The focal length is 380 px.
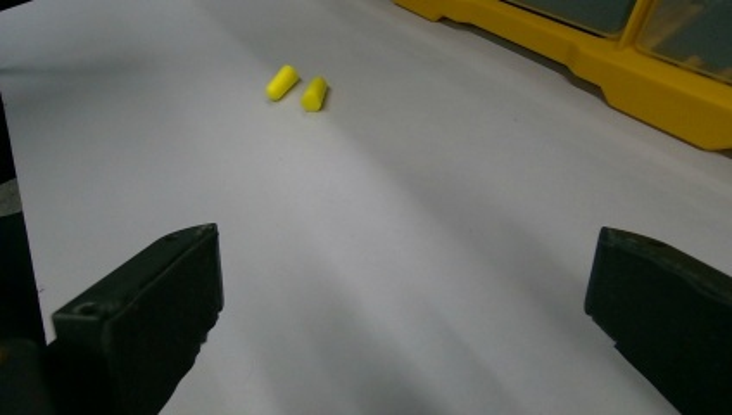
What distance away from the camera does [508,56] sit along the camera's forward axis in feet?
0.80

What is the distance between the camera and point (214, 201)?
7.76 inches

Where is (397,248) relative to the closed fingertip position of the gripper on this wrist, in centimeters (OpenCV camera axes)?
(0.5, 1.1, 5.3)

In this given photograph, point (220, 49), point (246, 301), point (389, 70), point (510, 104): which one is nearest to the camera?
point (246, 301)

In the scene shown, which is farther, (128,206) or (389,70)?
(389,70)

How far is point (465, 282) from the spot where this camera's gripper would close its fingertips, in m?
0.06

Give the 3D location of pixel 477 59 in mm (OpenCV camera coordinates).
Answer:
(73, -97, 245)

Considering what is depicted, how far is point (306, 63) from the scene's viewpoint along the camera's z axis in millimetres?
271

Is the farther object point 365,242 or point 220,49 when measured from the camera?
point 220,49

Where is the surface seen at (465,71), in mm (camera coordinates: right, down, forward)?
(64, -87, 239)

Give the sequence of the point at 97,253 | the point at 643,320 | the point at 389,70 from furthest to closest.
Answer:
the point at 389,70 > the point at 97,253 > the point at 643,320

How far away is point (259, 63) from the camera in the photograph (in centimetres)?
27.9

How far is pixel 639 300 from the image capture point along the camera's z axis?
75 millimetres

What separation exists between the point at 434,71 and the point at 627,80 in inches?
4.19

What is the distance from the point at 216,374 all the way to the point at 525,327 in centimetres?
11.7

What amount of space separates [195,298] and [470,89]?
202 mm

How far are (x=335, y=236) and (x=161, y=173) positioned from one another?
0.12 metres

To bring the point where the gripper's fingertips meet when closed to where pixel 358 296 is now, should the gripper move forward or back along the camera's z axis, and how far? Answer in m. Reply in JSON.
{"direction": "forward", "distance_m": 0.041}

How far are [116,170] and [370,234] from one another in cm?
16.4

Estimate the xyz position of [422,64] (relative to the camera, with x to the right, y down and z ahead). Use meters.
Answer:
(0.038, -0.095, 0.250)

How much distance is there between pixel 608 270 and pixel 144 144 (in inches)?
9.97

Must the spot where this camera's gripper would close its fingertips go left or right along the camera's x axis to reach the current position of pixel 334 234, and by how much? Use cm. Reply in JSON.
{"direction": "left", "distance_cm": 2.3}

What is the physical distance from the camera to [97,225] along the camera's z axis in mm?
198

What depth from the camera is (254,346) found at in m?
0.15

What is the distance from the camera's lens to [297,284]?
0.527 feet

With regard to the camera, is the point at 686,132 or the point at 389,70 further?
the point at 389,70

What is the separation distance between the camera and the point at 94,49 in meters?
0.33
